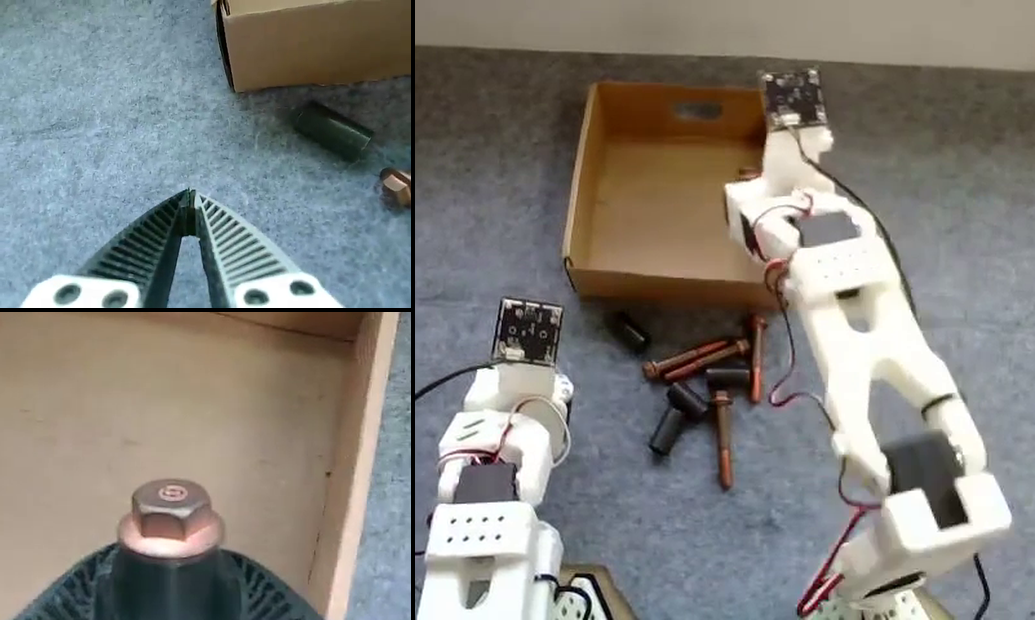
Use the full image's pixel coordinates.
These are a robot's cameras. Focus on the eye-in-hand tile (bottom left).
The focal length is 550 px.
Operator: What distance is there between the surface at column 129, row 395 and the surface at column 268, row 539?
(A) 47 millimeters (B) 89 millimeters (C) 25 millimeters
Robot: B
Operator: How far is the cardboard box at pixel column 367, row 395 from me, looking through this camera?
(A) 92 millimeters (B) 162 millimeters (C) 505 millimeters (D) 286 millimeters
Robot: B
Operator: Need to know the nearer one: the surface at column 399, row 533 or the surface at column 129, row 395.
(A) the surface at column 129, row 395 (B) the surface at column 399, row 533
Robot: B
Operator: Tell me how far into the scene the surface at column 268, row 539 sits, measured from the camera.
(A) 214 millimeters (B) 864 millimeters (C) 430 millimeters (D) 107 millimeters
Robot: A
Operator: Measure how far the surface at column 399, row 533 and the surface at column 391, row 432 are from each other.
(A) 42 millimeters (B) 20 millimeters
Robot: A
